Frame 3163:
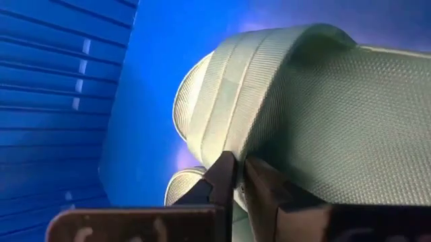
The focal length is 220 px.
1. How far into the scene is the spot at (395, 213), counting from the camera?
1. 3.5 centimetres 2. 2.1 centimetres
1
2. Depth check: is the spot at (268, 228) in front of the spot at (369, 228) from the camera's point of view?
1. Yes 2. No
2
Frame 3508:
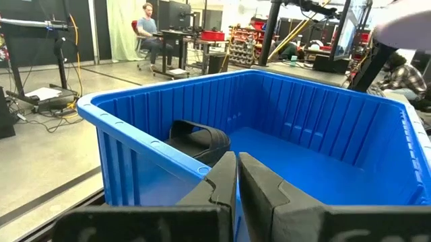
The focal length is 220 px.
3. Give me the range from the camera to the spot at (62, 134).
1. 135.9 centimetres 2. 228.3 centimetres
2
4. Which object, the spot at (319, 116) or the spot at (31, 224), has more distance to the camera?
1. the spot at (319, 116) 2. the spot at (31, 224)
2
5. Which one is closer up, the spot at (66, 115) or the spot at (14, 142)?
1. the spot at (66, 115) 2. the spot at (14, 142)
2
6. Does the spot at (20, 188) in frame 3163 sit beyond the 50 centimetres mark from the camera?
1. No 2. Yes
1
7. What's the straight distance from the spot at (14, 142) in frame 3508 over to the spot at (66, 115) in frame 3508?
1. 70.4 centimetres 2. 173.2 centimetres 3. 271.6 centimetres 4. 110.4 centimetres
1
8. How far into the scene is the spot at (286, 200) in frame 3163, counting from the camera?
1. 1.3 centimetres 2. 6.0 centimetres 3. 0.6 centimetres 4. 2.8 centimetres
2
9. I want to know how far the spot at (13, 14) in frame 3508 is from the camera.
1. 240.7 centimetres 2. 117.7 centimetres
1
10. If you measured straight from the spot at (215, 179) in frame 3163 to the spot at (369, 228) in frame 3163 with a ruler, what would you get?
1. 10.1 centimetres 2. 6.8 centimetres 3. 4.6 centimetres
3
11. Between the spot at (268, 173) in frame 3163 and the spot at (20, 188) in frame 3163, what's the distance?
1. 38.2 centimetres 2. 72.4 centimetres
1
